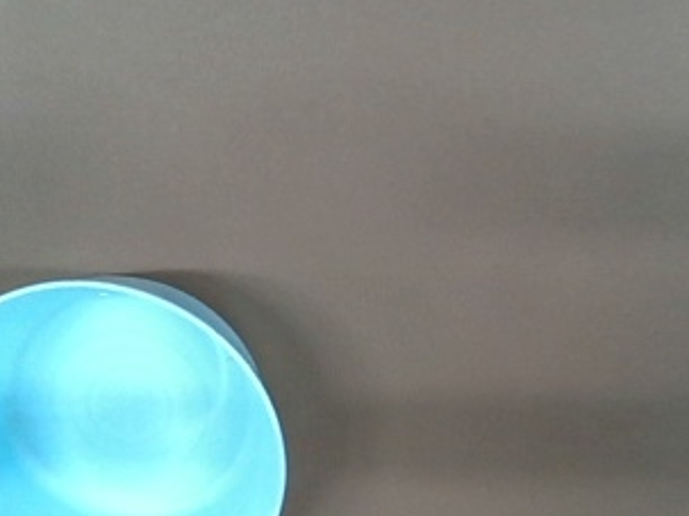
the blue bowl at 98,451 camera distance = 31 cm
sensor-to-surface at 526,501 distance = 32 cm
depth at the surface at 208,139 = 29 cm
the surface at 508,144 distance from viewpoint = 29 cm
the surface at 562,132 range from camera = 28 cm
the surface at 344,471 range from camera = 32 cm
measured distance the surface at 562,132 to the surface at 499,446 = 11 cm
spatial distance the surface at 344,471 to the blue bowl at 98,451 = 9 cm
